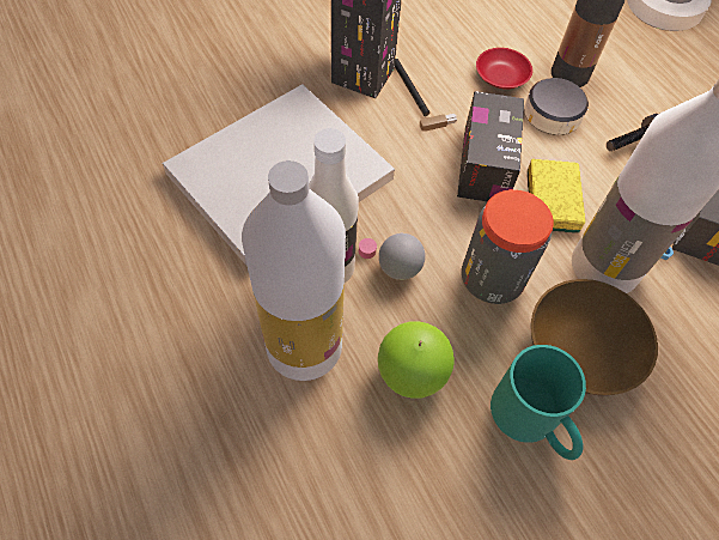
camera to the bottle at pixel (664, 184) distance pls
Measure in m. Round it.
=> 0.62
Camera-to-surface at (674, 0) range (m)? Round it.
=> 1.03
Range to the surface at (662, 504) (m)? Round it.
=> 0.67
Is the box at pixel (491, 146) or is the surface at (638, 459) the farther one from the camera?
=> box at pixel (491, 146)
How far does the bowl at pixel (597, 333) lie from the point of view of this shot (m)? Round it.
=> 0.76
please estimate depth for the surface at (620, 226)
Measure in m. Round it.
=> 0.70
